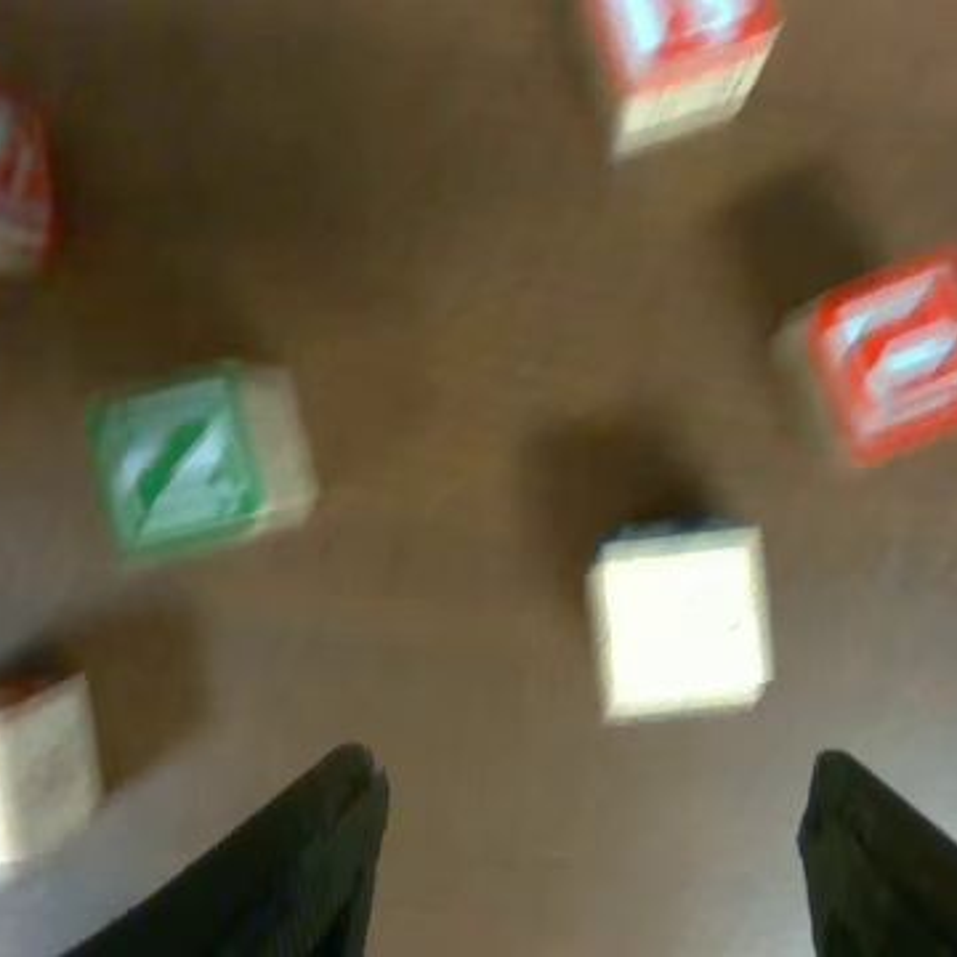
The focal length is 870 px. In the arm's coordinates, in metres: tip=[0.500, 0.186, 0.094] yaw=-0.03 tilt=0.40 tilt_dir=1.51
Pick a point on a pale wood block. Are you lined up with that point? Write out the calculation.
Pale wood block: at (676, 618)
Where the gripper would land: (583, 614)
Gap right in the picture ~ 0.018 m
Gap up in the picture ~ 0.006 m
Picture right, in the arm's axes = (cos(yaw), sin(yaw)) = (cos(-0.03), sin(-0.03)) = (1.000, -0.030)
Picture up, in the arm's axes = (-sin(yaw), cos(yaw)) = (0.030, 1.000)
Move = gap right * picture right + gap up * picture up = 0.018 * (1.000, -0.030) + 0.006 * (0.030, 1.000) = (0.018, 0.005) m
Target = tip + move = (0.500, 0.186) + (0.018, 0.005) = (0.518, 0.191) m
Distance to move = sqrt(0.018**2 + 0.005**2) = 0.019 m
Lined up (within 0.02 m)? 0.019 < 0.02, so yes
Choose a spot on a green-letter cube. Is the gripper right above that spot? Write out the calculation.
Green-letter cube: at (200, 461)
Where the gripper would land: (583, 614)
Gap right in the picture ~ -0.074 m
Gap up in the picture ~ 0.036 m
Picture right, in the arm's axes = (cos(yaw), sin(yaw)) = (cos(-0.03), sin(-0.03)) = (1.000, -0.030)
Picture up, in the arm's axes = (-sin(yaw), cos(yaw)) = (0.030, 1.000)
Move = gap right * picture right + gap up * picture up = -0.074 * (1.000, -0.030) + 0.036 * (0.030, 1.000) = (-0.073, 0.038) m
Target = tip + move = (0.500, 0.186) + (-0.073, 0.038) = (0.427, 0.224) m
Distance to move = sqrt((-0.073)**2 + 0.038**2) = 0.082 m
Lined up (within 0.02 m)? 0.082 >= 0.02, so no
